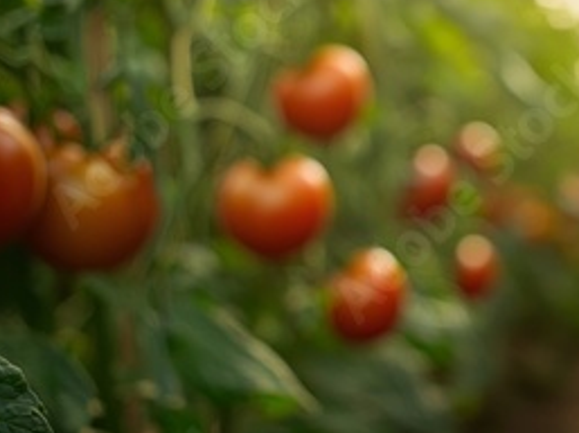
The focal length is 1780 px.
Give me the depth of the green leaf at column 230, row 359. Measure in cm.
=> 118.8 cm
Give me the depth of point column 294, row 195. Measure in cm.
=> 134.2 cm
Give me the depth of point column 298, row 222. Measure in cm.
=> 134.9 cm
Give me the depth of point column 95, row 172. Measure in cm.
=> 106.6 cm
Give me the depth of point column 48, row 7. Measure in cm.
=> 110.6 cm
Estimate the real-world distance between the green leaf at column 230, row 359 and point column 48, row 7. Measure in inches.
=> 10.3 in
